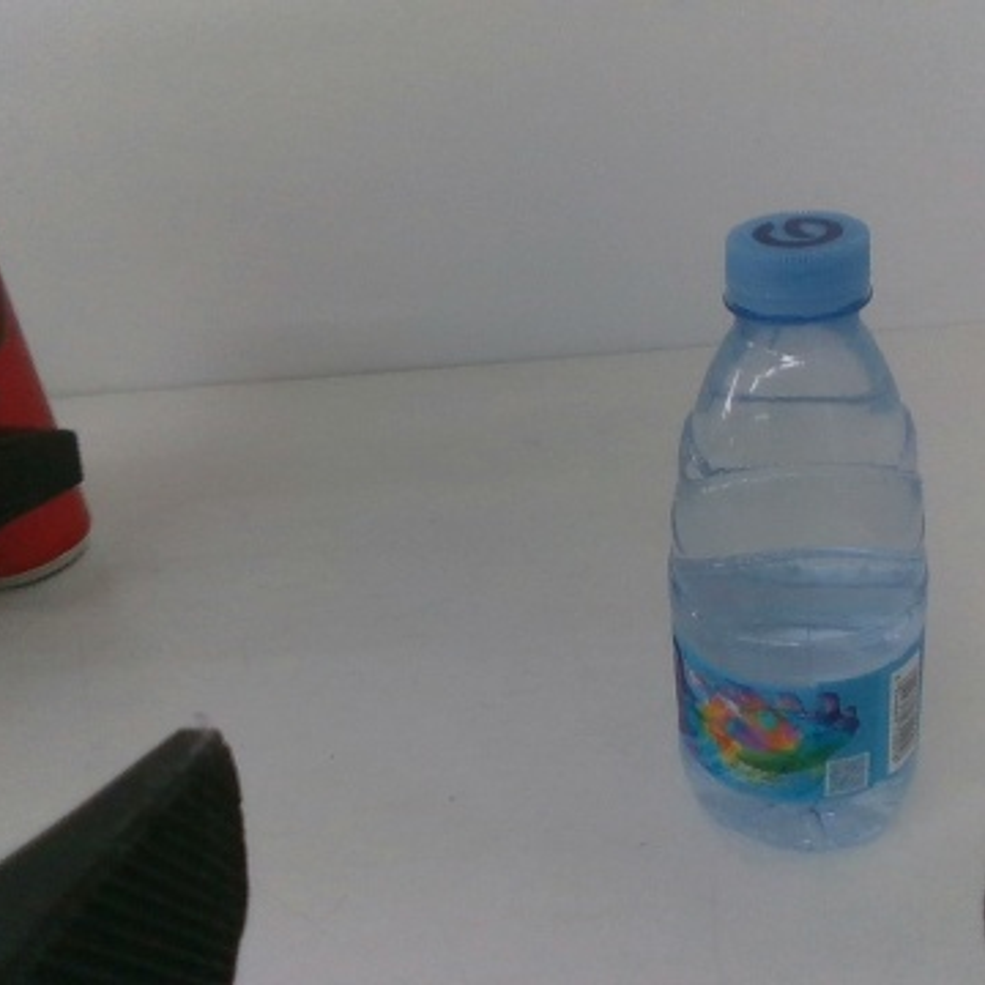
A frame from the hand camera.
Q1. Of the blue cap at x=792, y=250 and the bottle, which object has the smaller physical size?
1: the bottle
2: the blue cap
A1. 2

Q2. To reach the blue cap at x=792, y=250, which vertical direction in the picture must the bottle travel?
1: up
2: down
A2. 1

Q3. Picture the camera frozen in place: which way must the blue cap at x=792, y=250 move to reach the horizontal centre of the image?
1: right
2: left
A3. 2

